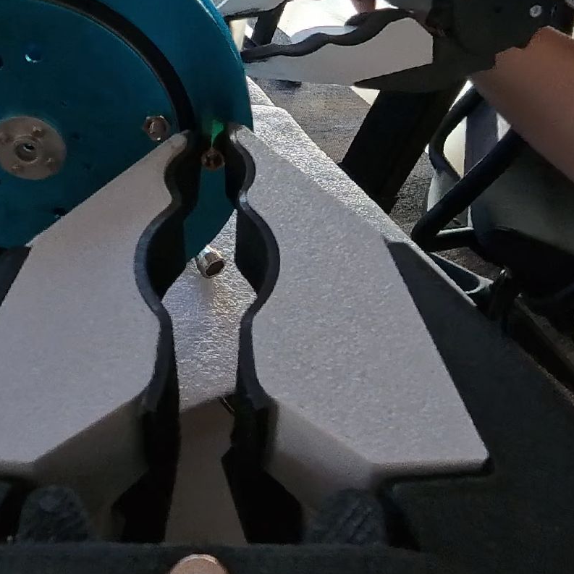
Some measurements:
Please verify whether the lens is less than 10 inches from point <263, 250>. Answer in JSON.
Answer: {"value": true}
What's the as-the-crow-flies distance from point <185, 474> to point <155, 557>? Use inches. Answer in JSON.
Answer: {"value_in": 4.8}
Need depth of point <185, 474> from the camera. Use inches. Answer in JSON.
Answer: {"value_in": 6.8}
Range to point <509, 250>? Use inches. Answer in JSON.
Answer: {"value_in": 38.8}
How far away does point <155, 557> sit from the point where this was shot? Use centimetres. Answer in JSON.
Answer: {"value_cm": 5.7}
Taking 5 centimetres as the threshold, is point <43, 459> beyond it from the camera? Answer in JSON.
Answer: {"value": true}
